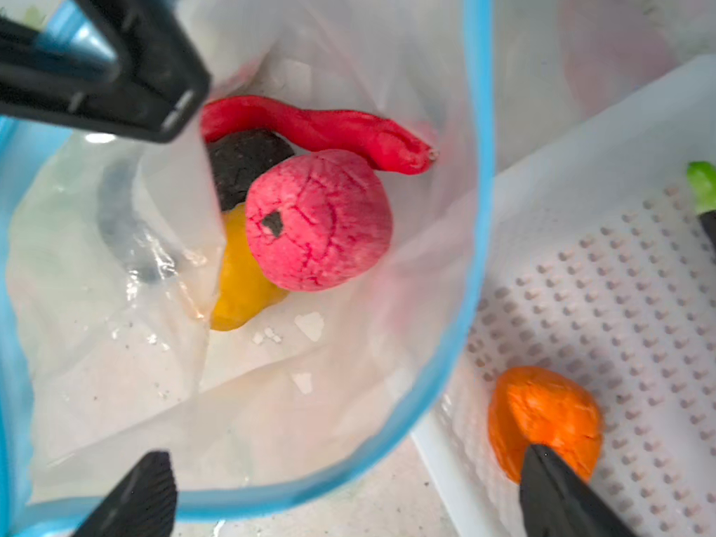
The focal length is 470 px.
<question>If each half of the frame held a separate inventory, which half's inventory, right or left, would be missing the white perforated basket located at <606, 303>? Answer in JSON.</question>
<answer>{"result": "left"}</answer>
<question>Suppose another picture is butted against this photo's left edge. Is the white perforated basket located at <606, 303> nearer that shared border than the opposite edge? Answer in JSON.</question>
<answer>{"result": "no"}</answer>
